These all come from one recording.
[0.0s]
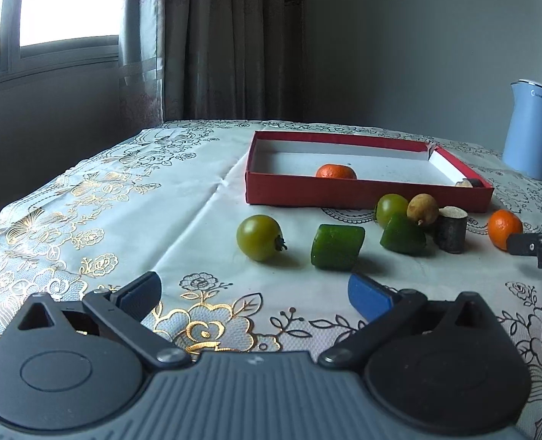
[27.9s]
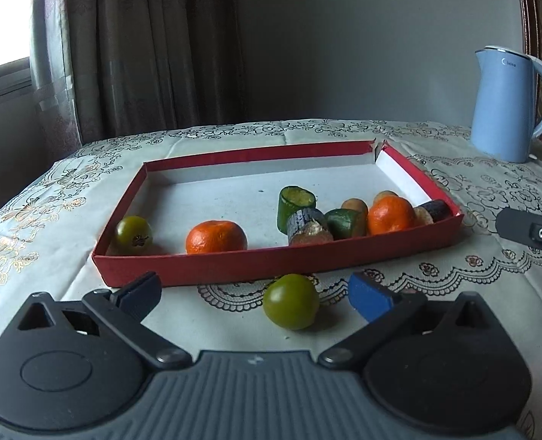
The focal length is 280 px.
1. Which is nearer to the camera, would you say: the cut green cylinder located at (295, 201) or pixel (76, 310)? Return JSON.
{"estimate": "pixel (76, 310)"}
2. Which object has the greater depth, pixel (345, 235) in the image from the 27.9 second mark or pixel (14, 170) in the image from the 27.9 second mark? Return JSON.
{"estimate": "pixel (14, 170) in the image from the 27.9 second mark"}
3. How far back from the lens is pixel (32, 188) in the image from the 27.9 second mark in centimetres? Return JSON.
{"estimate_cm": 38}
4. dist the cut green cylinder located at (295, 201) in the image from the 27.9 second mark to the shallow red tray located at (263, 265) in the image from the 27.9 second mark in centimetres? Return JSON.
{"estimate_cm": 7}
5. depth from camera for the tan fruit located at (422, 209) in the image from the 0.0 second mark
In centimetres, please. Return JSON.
{"estimate_cm": 22}
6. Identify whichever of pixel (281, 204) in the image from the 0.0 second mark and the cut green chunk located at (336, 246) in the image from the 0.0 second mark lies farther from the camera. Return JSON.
{"estimate": "pixel (281, 204) in the image from the 0.0 second mark"}
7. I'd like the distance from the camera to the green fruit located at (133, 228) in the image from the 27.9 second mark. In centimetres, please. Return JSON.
{"estimate_cm": 21}
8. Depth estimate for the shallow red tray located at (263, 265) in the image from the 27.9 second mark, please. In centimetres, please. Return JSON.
{"estimate_cm": 20}
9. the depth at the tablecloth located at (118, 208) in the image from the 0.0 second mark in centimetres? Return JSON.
{"estimate_cm": 27}
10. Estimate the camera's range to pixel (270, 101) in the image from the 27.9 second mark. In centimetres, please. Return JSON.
{"estimate_cm": 122}
